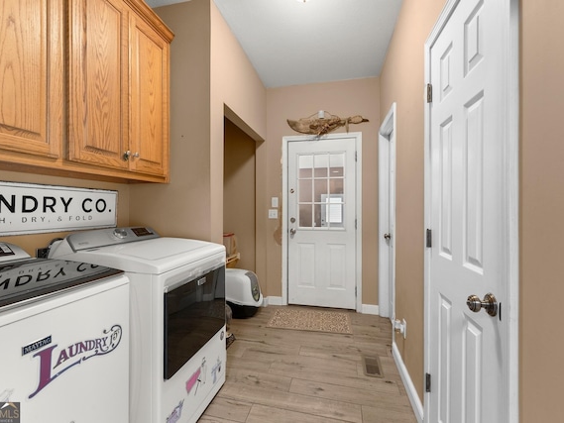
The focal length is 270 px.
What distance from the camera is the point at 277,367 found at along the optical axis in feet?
6.84

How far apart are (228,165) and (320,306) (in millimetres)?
2165

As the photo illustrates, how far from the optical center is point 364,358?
7.33 feet

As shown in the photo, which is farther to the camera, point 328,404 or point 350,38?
point 350,38

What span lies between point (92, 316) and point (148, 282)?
0.25 meters

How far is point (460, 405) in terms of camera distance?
1092 mm

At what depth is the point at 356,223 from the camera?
3.18 metres

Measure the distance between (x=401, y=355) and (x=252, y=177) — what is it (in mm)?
2452

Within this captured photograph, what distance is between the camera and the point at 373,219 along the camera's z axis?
3140 millimetres

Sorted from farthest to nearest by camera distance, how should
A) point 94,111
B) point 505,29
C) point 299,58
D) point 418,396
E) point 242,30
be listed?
point 299,58, point 242,30, point 418,396, point 94,111, point 505,29

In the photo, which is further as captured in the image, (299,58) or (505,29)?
(299,58)

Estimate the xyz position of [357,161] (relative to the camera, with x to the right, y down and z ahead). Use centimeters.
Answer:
(88, -58, 316)

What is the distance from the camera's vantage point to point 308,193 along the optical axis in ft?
10.9

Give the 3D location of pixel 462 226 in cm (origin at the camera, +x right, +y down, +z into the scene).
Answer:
(72, 6, 109)

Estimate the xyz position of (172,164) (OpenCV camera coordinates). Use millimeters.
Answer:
(-799, -339, 1922)

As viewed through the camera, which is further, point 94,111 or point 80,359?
point 94,111

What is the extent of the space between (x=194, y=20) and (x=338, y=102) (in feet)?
6.05

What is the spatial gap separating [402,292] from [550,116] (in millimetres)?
1601

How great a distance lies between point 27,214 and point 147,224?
0.70 metres

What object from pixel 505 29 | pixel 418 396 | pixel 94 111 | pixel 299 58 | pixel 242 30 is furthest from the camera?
pixel 299 58

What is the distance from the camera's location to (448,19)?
1210mm

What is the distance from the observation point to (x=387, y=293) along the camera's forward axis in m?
3.04

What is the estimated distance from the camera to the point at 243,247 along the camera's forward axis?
3.46 metres
